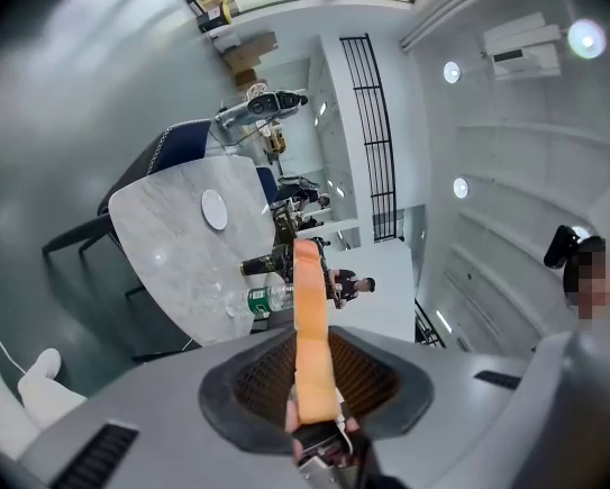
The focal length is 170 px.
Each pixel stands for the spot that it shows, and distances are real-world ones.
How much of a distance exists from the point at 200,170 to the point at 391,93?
502.3 centimetres

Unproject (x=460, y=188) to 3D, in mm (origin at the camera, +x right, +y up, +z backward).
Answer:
(4086, 1489, -3403)

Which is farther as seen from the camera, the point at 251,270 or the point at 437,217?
the point at 437,217

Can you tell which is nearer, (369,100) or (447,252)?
(369,100)

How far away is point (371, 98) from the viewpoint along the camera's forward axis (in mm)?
3184

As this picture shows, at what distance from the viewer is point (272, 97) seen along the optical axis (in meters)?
1.93

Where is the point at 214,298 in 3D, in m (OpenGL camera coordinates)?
(-0.299, -0.177, -0.510)

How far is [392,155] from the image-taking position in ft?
12.52

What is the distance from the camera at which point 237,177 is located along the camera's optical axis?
0.77 meters

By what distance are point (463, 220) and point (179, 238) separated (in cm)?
610.8

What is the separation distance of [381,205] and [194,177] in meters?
4.88

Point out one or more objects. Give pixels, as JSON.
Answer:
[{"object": "bread", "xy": [309, 326]}]

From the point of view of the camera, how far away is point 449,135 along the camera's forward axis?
3339 millimetres

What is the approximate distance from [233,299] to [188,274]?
0.17 meters

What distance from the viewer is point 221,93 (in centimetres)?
213.9

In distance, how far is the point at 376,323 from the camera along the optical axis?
3220 mm

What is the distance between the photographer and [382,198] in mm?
4433

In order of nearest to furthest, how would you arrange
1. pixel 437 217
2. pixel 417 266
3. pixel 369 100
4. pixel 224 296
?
pixel 224 296 → pixel 369 100 → pixel 437 217 → pixel 417 266
